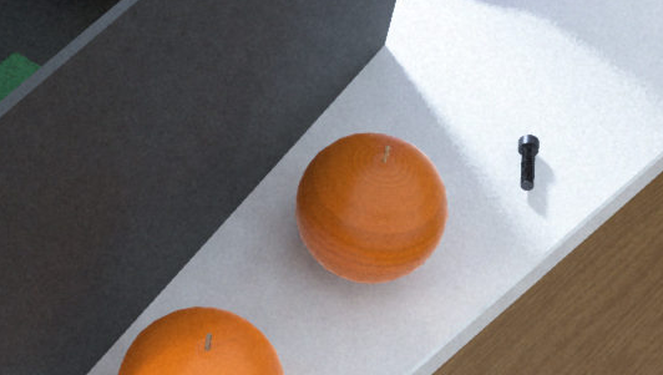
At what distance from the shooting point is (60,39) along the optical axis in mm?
729

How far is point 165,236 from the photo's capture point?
58.8 centimetres

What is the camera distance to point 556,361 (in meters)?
1.426

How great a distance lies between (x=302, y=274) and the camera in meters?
0.646

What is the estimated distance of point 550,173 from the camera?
0.723 m

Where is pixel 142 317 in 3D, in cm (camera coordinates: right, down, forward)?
(-9.6, 6.6, 61.2)

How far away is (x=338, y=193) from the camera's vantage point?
1.973 ft

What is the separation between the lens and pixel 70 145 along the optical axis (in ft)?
1.469

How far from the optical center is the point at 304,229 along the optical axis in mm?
620

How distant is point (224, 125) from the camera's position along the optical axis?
58.6cm
